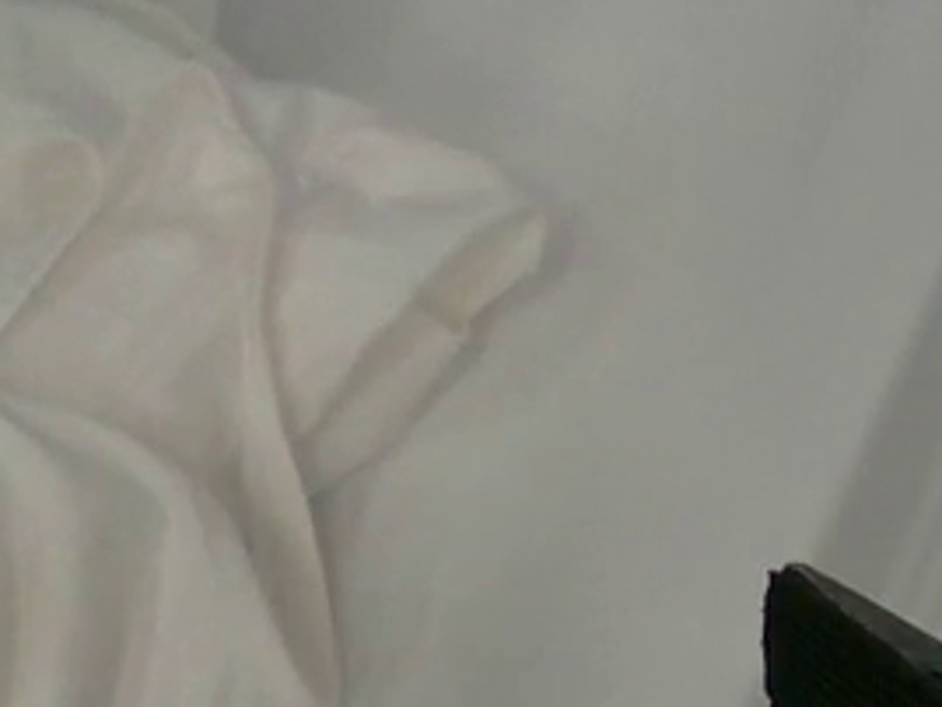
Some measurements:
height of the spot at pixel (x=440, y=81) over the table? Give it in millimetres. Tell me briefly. Its height is 0 millimeters.
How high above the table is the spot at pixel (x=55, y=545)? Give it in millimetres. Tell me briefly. Its height is 53 millimeters.
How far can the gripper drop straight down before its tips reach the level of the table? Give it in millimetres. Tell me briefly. The drop is 208 millimeters.
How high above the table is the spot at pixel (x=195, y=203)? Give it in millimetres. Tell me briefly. It's 37 millimeters up.
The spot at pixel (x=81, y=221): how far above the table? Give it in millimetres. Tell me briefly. Its height is 40 millimeters.
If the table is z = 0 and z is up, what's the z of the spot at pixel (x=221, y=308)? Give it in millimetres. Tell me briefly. Its height is 38 millimeters.
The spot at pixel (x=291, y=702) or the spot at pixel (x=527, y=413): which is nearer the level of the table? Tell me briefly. The spot at pixel (x=527, y=413) is lower.
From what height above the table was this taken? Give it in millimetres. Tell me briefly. It's 353 millimeters up.
